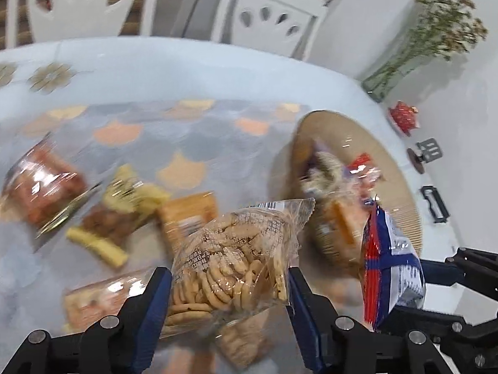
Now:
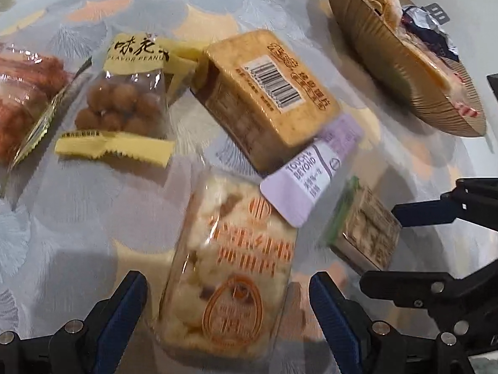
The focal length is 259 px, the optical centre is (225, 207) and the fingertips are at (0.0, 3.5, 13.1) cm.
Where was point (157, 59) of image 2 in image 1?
[133, 204]
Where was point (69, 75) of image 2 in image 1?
[86, 186]
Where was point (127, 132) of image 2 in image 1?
[107, 239]
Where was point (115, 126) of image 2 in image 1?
[102, 233]
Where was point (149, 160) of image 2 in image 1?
[112, 261]
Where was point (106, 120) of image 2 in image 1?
[98, 228]
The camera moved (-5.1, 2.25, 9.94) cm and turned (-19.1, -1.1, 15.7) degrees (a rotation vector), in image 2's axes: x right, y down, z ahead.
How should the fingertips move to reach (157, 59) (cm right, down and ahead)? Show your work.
In image 1: (133, 204)
Lens distortion: too large to triangulate
Depth ≈ 11.1 cm
Right of the camera ≈ -3.4 cm
Down from the camera ≈ -7.4 cm
Offset = (right, down, depth) - fingertips = (-3.4, -7.4, 11.1) - (0.0, 3.5, 13.1) = (-3.4, -10.9, -2.0) cm
Between the fingers? no
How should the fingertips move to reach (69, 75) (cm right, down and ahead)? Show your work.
In image 1: (86, 186)
Lens distortion: too large to triangulate
Depth ≈ 11.9 cm
Right of the camera ≈ -9.3 cm
Down from the camera ≈ -7.9 cm
Offset = (right, down, depth) - fingertips = (-9.3, -7.9, 11.9) - (0.0, 3.5, 13.1) = (-9.3, -11.4, -1.2) cm
Between the fingers? no
